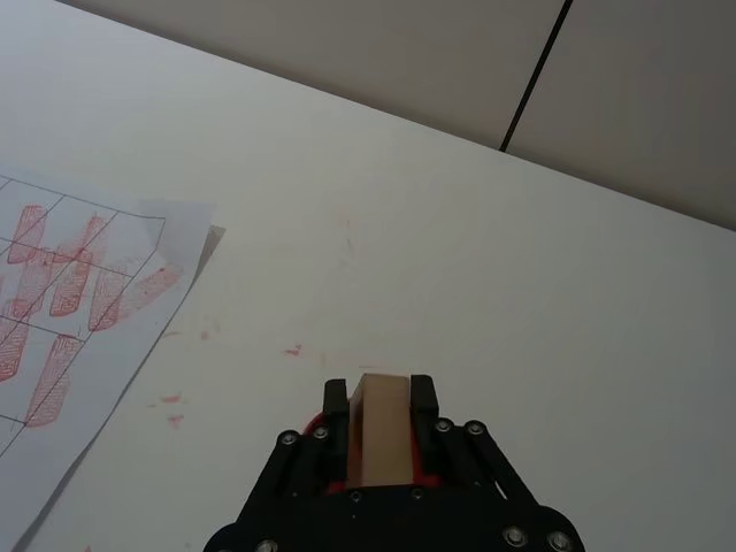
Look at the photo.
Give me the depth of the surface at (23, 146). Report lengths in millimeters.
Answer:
271 mm
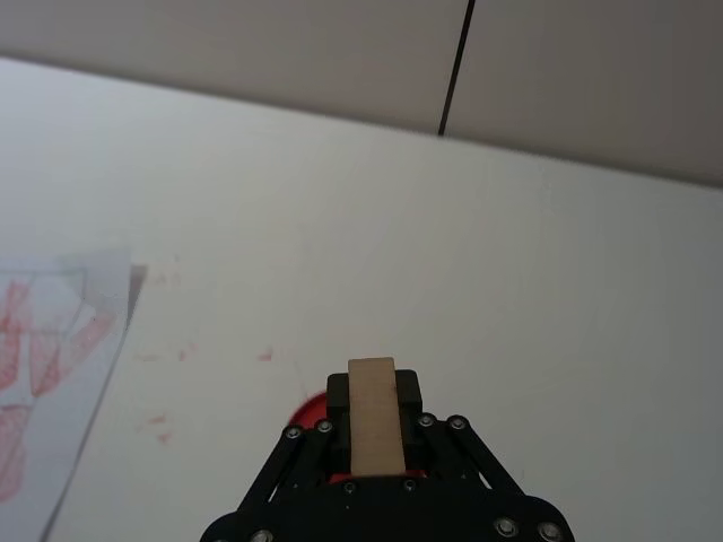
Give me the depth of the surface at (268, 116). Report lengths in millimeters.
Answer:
352 mm
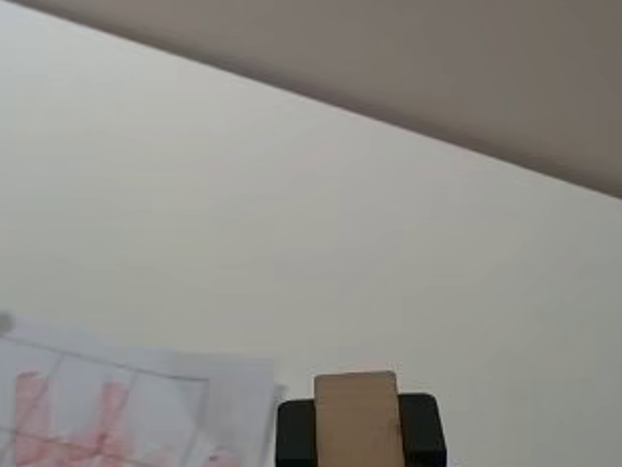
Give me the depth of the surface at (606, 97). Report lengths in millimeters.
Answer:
368 mm
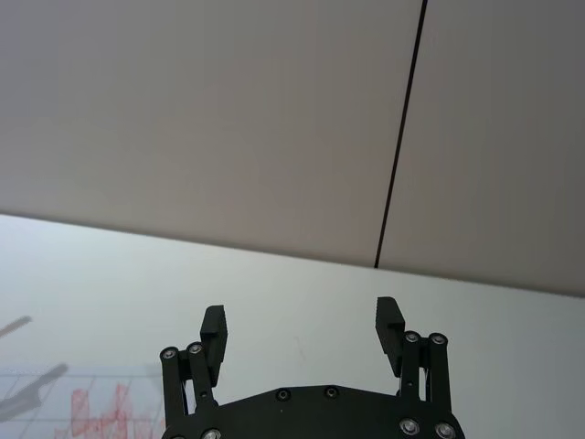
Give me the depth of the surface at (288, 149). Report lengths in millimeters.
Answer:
384 mm
